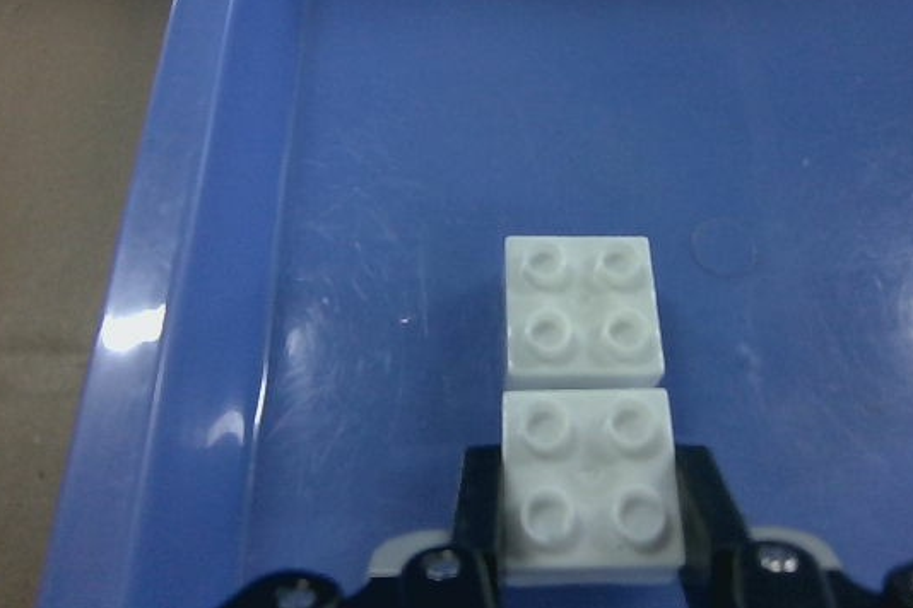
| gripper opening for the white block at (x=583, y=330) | 31 mm. |
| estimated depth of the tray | 234 mm. |
